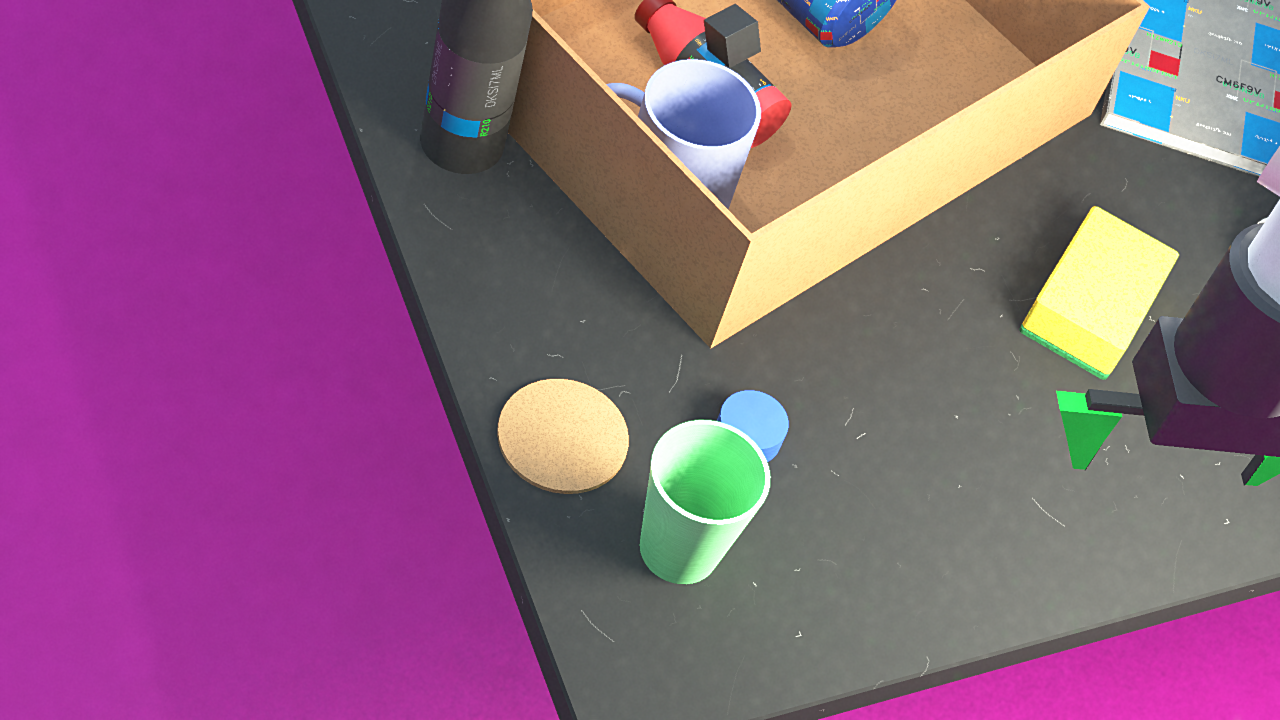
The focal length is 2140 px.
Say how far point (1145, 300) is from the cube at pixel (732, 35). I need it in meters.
My estimate is 0.34 metres.
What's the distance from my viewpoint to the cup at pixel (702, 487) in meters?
1.35 metres from the camera.
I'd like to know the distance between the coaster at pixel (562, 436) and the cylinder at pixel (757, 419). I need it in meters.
Somewhere around 0.13 metres.
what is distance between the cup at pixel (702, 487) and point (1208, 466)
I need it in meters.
Around 0.38 metres.
